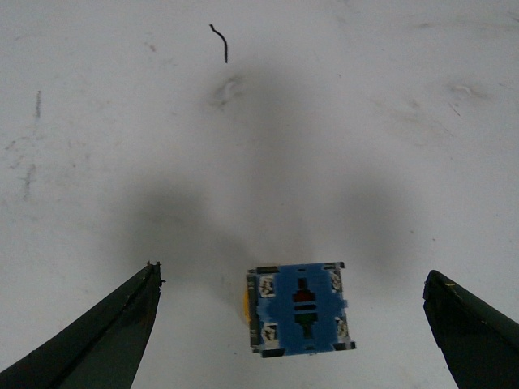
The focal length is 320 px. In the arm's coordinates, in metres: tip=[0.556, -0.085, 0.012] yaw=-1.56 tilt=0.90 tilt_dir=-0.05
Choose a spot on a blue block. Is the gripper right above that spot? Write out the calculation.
Blue block: at (300, 308)
Where the gripper would land: (282, 272)
Offset right in the image: about 0.007 m
Offset up in the image: about -0.011 m
Image right, in the arm's axes = (cos(yaw), sin(yaw)) = (cos(-1.56), sin(-1.56)) = (0.011, -1.000)
Image up, in the arm's axes = (-sin(yaw), cos(yaw)) = (1.000, 0.011)
Move = offset right * image right + offset up * image up = 0.007 * (0.011, -1.000) + (-0.011) * (1.000, 0.011) = (-0.011, -0.007) m
Target = tip + move = (0.556, -0.085) + (-0.011, -0.007) = (0.545, -0.092) m
Distance to move = sqrt((-0.011)^2 + (-0.007)^2) = 0.013 m
Lined up (within 0.02 m)? 0.013 < 0.02, so yes
